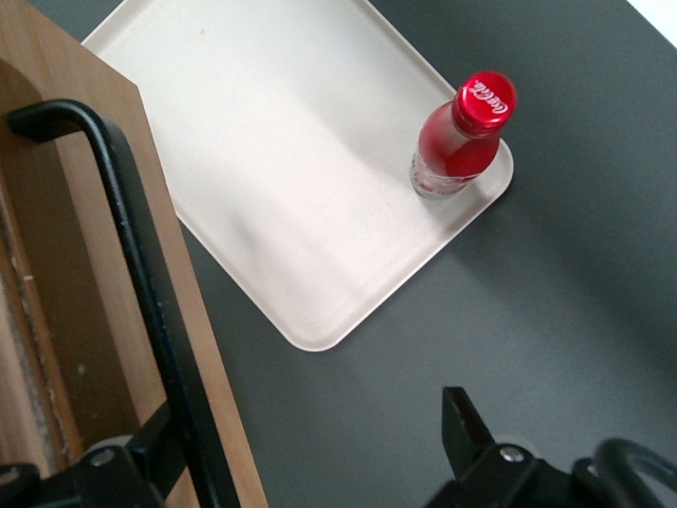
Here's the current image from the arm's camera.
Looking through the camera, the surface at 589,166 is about 371 mm away.
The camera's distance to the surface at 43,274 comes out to 123 mm.
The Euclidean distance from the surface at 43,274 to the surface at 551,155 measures 391 mm.
